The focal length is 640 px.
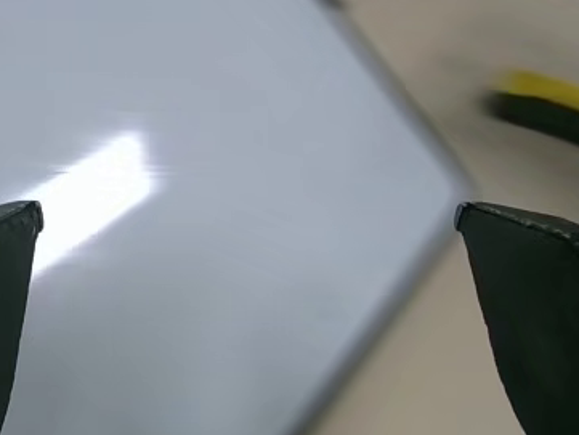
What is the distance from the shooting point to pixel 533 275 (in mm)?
89

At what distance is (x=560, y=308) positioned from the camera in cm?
8.3

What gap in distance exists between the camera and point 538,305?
0.288 feet

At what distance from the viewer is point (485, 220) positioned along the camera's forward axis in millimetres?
103

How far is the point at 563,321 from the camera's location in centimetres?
8.3

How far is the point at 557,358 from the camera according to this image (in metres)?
0.084

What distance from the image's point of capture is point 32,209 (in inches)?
3.92
